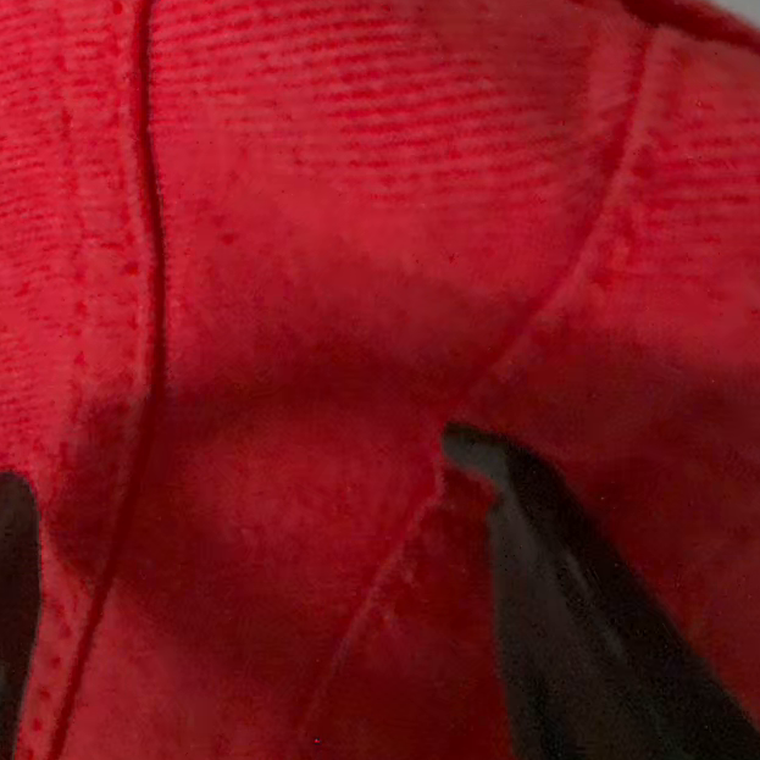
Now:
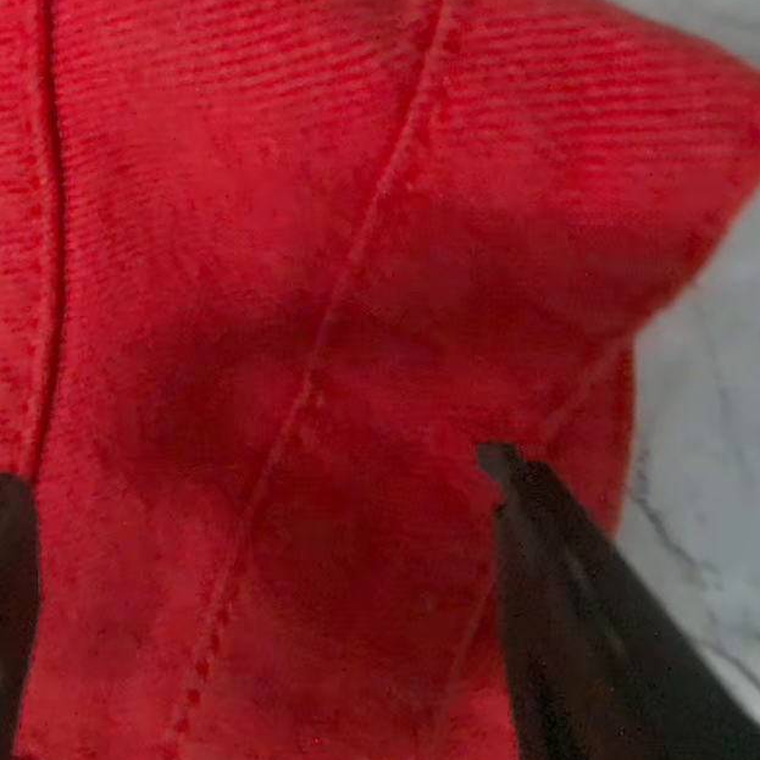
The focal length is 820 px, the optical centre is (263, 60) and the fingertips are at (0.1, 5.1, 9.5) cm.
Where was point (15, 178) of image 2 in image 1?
[108, 233]
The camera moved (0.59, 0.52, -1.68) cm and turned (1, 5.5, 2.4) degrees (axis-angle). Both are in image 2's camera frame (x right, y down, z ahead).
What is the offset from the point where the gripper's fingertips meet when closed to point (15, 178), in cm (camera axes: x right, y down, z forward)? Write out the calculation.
Same point in image 1: (108, 233)
Lens distortion: small
Without the rotation = (108, 233) rotated by (-1, -5.5, -2.4) degrees = (32, 260)
Shift in y = 260 - 178 = 82 px
Pixels from centre = 260 - 60 = 200 px
Depth = (focal length × move down - pixels from centre × move ahead) / shift = (820 × 0.52 - 200 × (-1.68)) / 82 = (426.4 - (-336)) / 82 = 762.4 / 82 = 9.3 cm
Right of the camera = (x - centre x) × depth / focal length = (15 - 263) × 9.3 / 820 = -2.8 cm
Down from the camera = (y - centre y) × depth / focal length = (178 - 60) × 9.3 / 820 = 1.3 cm
From the fingertips = (right, down, depth) - fingertips = (-2.8, 1.3, 9.3) - (0.1, 5.1, 9.5) = (-2.9, -3.8, -0.2) cm
If I closed now, would that point be between the fingertips? no
